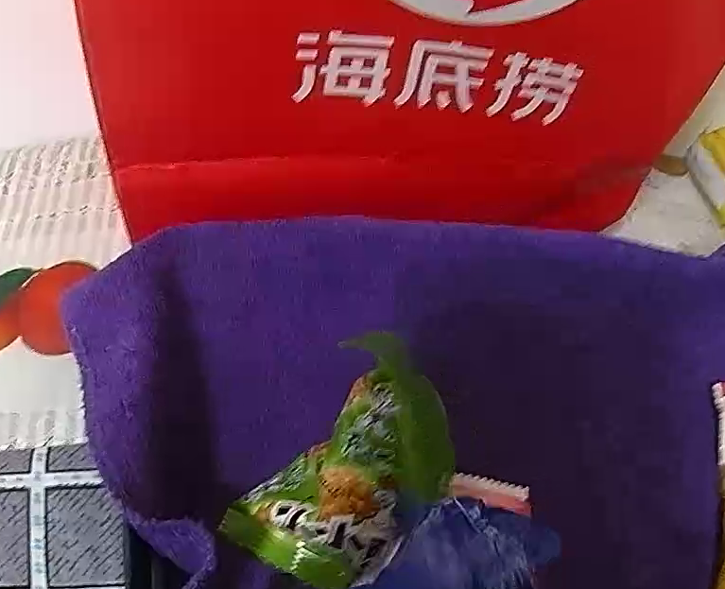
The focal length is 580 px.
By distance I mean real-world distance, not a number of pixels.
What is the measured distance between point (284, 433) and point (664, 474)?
0.144 meters

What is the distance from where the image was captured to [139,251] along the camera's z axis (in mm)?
187

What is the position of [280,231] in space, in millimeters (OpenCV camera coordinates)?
(-28, -23, 200)

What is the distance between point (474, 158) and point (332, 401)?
0.104m

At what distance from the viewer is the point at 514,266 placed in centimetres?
21.7

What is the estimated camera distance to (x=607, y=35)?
0.558 feet

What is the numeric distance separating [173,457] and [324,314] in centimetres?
7.3

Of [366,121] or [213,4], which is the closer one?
[213,4]

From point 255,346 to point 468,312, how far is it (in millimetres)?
79

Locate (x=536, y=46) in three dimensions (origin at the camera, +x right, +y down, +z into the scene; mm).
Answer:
(54, -85, 174)

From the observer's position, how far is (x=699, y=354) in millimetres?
229

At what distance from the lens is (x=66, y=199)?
25.5cm

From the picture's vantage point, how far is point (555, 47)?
0.572 feet

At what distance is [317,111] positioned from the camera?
190 millimetres

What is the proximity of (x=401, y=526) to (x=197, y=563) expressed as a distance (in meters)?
0.055

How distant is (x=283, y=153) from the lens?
0.668 feet

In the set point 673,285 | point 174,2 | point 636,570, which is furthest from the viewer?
point 673,285

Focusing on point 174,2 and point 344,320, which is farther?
point 344,320

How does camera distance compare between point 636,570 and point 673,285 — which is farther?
point 673,285

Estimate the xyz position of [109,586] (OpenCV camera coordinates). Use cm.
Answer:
(-8.0, 8.4, 15.0)

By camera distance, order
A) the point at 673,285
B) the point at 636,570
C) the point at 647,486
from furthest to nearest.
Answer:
the point at 673,285 → the point at 647,486 → the point at 636,570

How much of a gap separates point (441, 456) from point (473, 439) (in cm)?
5.1

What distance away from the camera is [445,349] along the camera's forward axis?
21.1cm
